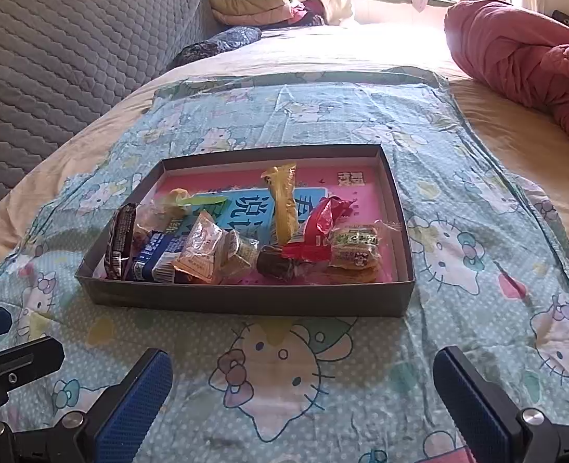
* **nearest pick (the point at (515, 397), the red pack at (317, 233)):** point at (515, 397)
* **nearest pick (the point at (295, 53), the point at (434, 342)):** point at (434, 342)
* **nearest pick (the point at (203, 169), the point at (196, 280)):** point at (196, 280)
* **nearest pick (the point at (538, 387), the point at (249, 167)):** point at (538, 387)
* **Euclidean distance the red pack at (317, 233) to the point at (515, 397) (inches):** 7.8
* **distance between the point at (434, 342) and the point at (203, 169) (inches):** 14.0
